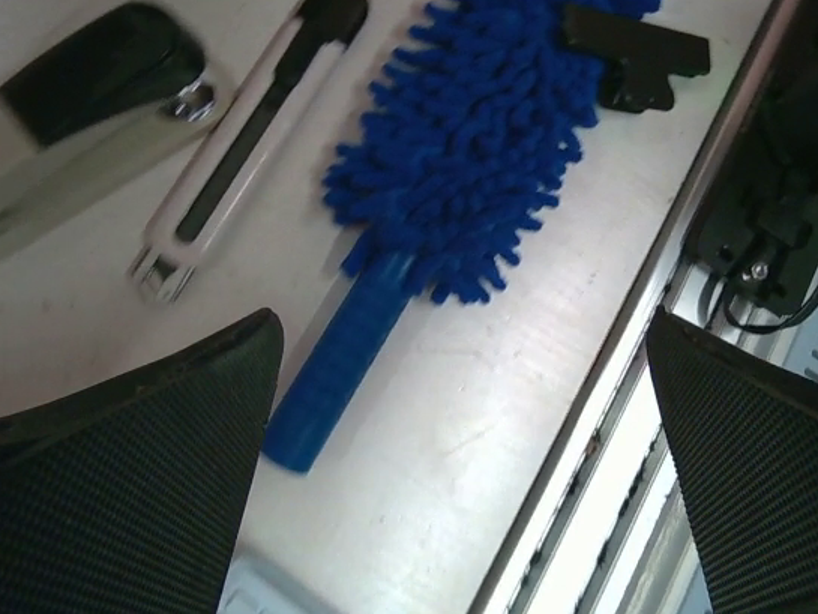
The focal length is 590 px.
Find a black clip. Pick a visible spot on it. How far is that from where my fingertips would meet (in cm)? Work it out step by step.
Where the fingertips would meet: pixel (463, 324), depth ≈ 14.9 cm
Black clip: pixel (641, 51), depth ≈ 28.3 cm
Ahead = object depth − fingertip depth = 28.3 − 14.9 = 13.4 cm
Right of the fingertips ≈ 8.4 cm
Down from the fingertips ≈ -11.5 cm
Distance = √(ahead² + right² + down²) = √(13.4² + 8.4² + (-11.5)²) = 19.6 cm
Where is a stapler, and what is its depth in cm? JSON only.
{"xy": [128, 89], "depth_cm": 20.6}
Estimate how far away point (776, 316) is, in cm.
31.0
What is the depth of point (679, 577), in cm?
28.1
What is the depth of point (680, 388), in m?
0.127
